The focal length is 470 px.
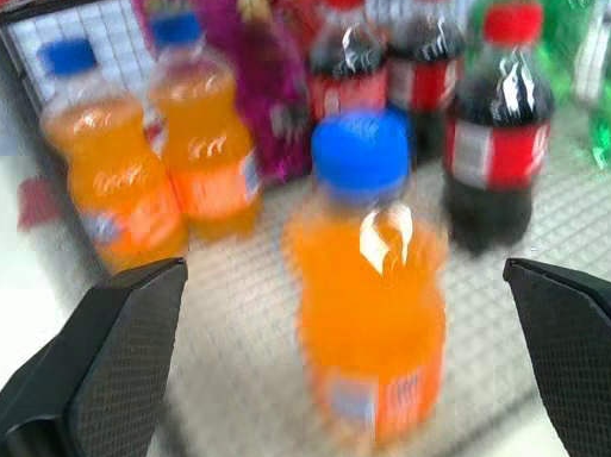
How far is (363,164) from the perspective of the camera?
14.2 cm

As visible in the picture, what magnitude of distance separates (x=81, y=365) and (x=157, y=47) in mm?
280

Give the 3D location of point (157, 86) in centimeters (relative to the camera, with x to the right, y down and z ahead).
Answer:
(-9.5, -9.2, 30.3)

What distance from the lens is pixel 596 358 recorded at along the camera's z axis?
0.073 meters

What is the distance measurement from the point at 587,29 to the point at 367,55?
0.762 feet

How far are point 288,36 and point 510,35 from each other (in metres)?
0.187

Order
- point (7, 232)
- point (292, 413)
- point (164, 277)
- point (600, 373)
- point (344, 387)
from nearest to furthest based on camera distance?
point (600, 373) → point (164, 277) → point (344, 387) → point (292, 413) → point (7, 232)

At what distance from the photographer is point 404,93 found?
0.371 meters

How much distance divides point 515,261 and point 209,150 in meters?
0.252

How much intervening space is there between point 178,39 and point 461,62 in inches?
8.28

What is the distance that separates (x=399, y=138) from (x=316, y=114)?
0.221 metres

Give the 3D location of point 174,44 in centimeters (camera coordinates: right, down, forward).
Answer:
(-8.2, -11.6, 29.4)

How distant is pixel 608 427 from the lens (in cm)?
6.9

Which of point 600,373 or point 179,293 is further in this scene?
point 179,293

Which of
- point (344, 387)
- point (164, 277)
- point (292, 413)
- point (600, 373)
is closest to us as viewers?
point (600, 373)

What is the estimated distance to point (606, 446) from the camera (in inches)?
2.75

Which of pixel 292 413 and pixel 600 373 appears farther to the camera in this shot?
pixel 292 413

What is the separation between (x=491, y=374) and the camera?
25.5 cm

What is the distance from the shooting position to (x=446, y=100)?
1.211 ft

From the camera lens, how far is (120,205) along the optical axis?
0.301m

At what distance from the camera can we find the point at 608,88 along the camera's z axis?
36.2 cm

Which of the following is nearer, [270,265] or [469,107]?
[469,107]

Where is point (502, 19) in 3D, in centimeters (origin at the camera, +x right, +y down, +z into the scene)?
(10.4, -11.1, 24.8)
